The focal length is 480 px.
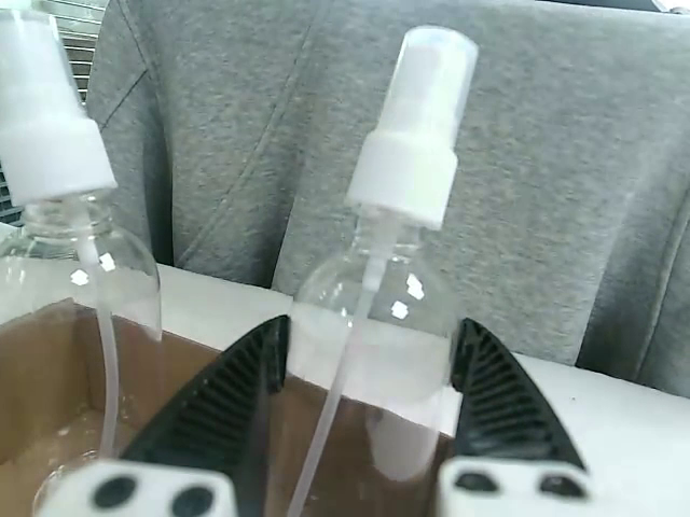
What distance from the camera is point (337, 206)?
29.0 cm

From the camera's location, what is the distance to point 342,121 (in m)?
0.27

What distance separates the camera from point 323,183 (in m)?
0.29

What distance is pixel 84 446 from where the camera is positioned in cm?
18.7

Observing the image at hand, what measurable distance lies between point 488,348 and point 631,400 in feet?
0.62

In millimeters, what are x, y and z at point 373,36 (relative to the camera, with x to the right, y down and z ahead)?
(10, -114, 249)

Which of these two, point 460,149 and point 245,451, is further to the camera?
point 460,149

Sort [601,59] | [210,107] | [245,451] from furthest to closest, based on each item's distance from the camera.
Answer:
[210,107] > [601,59] > [245,451]

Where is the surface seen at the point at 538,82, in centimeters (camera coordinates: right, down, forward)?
(8.8, -8.5, 23.5)

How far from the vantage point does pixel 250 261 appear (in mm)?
352

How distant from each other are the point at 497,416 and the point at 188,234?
1.030 ft

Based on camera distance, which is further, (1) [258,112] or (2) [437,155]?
(1) [258,112]

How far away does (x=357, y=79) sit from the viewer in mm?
259

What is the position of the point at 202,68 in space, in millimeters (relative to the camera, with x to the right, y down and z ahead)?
(-96, -120, 309)

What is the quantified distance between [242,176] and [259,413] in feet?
0.82

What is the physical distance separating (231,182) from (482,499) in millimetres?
293

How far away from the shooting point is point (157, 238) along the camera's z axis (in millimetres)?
393

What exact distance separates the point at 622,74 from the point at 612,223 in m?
0.07

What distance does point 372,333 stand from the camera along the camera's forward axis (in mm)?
116

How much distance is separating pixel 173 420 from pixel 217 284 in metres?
0.23

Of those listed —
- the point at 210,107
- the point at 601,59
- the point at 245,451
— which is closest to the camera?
the point at 245,451

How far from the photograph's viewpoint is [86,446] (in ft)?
0.62

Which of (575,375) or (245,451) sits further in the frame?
(575,375)
